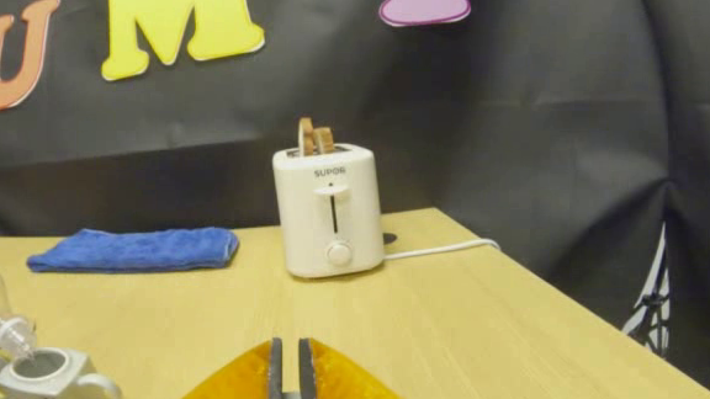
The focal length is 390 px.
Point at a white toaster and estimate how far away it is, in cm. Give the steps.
Pixel: (328, 198)
Endpoints: (279, 216), (378, 204)
Apparent size = √((378 − 279)² + (216 − 204)²) = 100 px
Real size ≈ 12.0 cm
Distance from the camera = focal length × real size / apparent size = 390 × 12.0 / 100 = 46.8 cm
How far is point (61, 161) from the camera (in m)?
0.75
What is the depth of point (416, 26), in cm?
60.9
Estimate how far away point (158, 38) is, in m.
0.71
